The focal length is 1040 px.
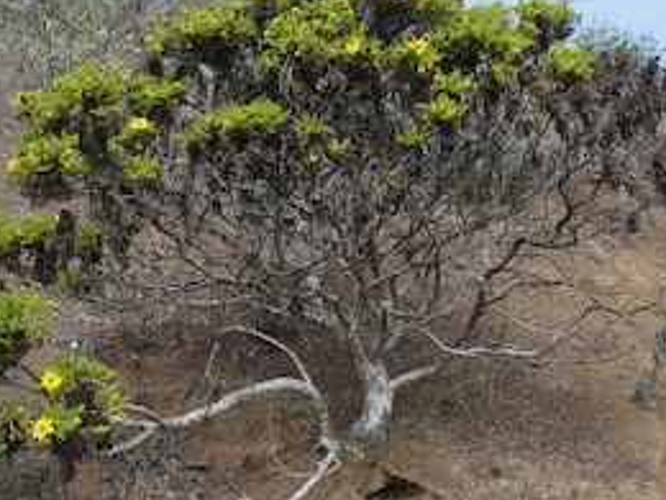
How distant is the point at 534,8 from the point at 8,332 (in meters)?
2.59

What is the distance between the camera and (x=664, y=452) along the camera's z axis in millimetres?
5368

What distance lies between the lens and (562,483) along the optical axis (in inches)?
195

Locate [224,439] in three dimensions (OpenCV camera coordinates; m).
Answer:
(-0.53, 0.92, 5.08)

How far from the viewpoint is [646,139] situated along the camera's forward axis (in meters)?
4.86

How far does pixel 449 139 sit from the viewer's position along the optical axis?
4398 millimetres

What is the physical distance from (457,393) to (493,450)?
490 mm

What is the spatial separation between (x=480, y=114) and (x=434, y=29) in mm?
423

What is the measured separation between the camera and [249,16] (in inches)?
180

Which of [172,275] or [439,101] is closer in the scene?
[439,101]

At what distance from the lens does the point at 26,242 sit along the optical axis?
405 centimetres

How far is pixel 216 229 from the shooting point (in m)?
4.66

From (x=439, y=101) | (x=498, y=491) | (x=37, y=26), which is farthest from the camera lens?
(x=37, y=26)

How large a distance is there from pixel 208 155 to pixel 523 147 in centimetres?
150

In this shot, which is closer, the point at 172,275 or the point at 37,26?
the point at 172,275

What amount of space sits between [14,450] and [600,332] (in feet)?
12.7

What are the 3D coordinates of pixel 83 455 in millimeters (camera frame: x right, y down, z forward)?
(-880, 720, 3682)

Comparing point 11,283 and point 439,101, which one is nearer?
point 439,101

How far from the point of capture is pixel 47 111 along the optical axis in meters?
4.09

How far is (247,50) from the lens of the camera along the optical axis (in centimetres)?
453

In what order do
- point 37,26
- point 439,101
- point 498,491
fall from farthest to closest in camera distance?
point 37,26 > point 498,491 > point 439,101

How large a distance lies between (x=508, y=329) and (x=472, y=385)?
0.82 m

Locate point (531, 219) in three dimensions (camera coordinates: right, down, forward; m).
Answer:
(1.03, -0.16, 5.42)
